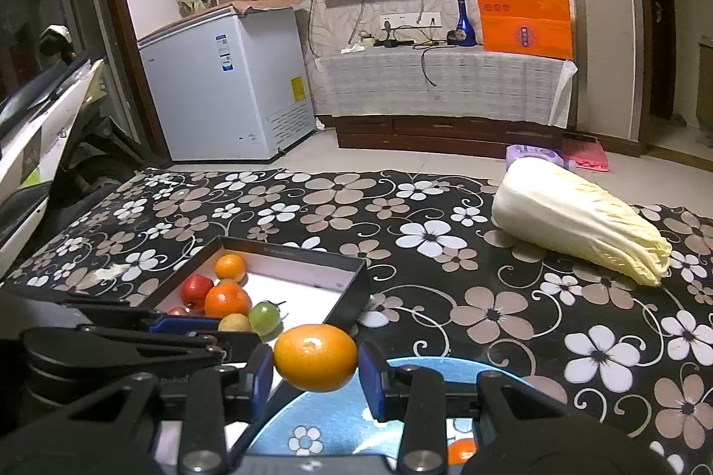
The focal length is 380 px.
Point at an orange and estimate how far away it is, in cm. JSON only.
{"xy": [314, 364], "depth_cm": 14.2}
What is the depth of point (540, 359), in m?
0.243
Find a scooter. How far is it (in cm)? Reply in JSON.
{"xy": [28, 152], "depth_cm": 88.6}
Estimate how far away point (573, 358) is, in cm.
23.3
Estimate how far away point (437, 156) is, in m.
1.683
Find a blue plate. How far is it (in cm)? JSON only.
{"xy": [337, 430], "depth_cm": 22.3}
